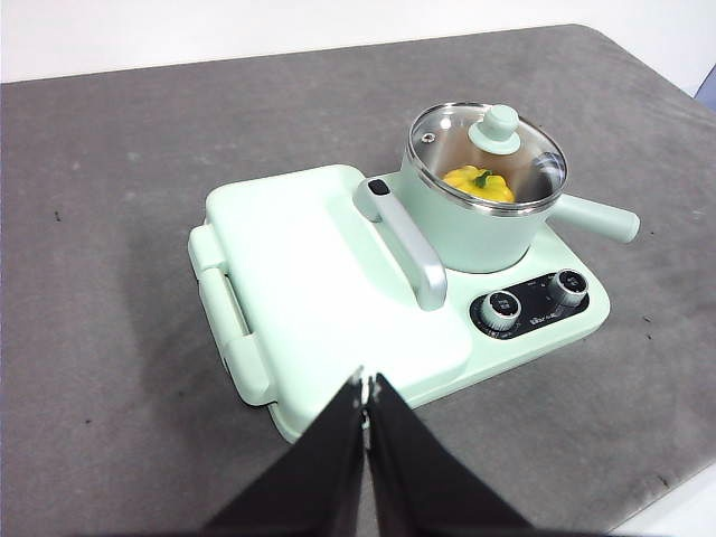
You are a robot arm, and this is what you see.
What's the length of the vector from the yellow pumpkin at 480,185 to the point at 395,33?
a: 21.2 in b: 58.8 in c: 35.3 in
a
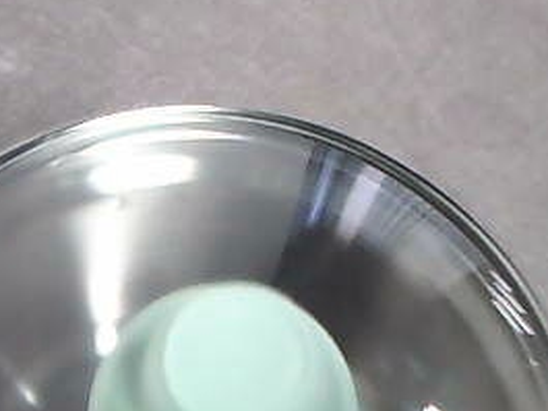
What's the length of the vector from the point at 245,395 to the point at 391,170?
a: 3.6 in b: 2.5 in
a
